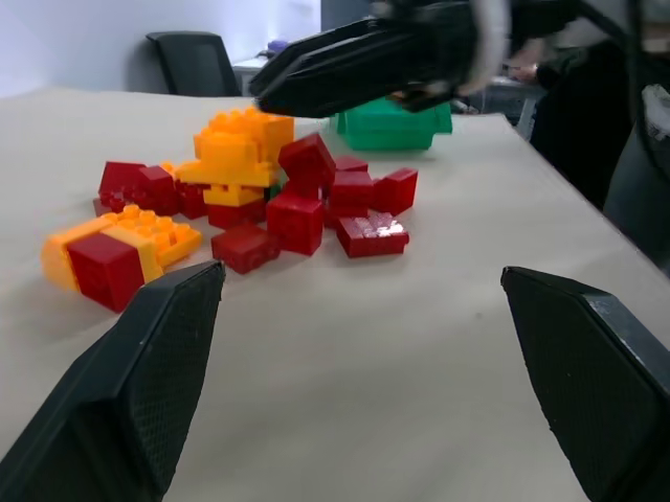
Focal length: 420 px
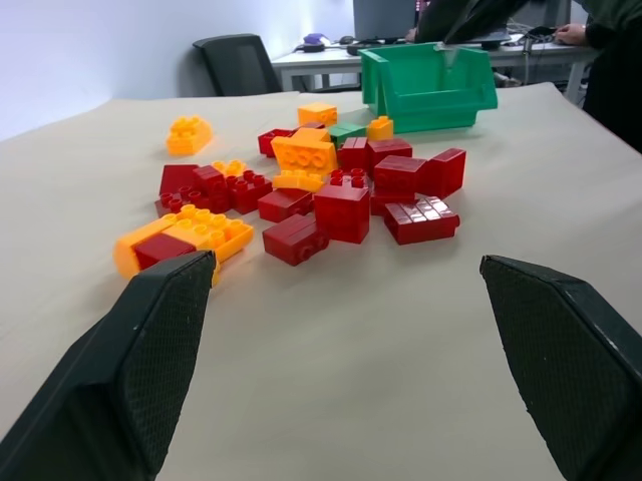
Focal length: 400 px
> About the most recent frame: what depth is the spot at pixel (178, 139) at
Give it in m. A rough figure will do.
0.47
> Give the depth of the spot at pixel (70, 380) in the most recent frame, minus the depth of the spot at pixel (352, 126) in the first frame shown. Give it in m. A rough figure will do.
-0.40
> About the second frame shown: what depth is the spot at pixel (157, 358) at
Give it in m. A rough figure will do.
0.07
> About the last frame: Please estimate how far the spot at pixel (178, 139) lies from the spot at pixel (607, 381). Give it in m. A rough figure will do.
0.48
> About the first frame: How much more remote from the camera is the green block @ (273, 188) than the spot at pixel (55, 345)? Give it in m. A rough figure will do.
0.10
